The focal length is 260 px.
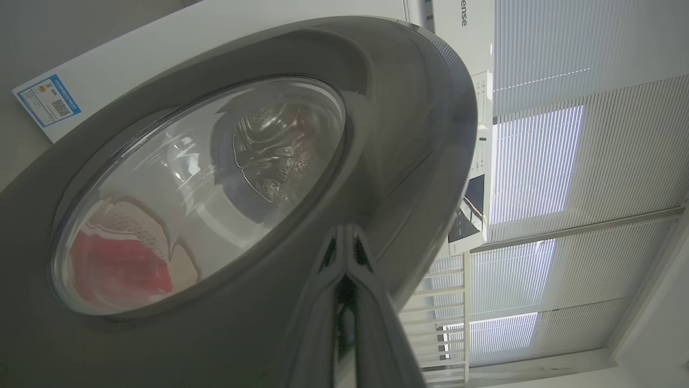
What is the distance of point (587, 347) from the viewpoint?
2363 millimetres
